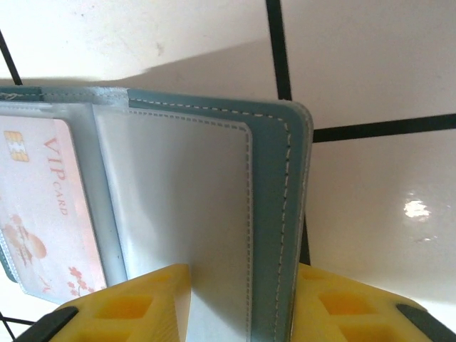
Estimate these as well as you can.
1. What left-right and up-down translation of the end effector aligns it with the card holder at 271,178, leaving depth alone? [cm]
right: 1, up: 4
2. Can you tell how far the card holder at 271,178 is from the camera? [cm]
7
